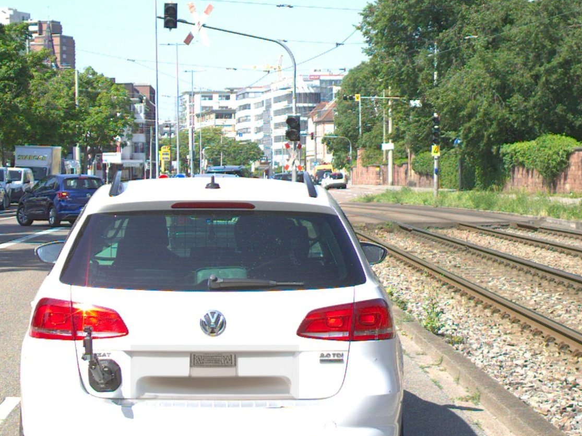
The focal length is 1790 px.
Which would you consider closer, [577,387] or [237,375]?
[237,375]

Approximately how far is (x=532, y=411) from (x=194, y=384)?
3737 millimetres

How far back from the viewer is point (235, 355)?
7459 mm

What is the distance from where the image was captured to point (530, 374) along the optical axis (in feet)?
41.9

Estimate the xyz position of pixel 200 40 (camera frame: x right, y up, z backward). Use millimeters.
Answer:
(-2658, 5148, -52156)

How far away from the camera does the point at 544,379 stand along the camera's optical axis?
1244cm

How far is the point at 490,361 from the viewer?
1368 cm

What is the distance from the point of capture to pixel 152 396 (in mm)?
7143

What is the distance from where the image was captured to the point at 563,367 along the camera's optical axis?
44.3 feet

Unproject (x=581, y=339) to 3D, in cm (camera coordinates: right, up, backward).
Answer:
(248, -103, -1536)

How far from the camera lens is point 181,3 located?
2058 inches

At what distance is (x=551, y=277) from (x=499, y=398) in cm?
1368

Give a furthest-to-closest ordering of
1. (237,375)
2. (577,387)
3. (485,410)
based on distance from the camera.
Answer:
(577,387), (485,410), (237,375)

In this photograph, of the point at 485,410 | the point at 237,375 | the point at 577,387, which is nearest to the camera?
the point at 237,375

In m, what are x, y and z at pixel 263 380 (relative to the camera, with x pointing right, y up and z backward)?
(-0.11, -0.64, -7.07)

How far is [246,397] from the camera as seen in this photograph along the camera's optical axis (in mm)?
7299

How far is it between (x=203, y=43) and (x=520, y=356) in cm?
3916

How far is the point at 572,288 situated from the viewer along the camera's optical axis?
901 inches

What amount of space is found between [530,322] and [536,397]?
6.41 metres

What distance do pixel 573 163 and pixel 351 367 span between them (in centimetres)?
7008

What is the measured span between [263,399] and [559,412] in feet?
13.7
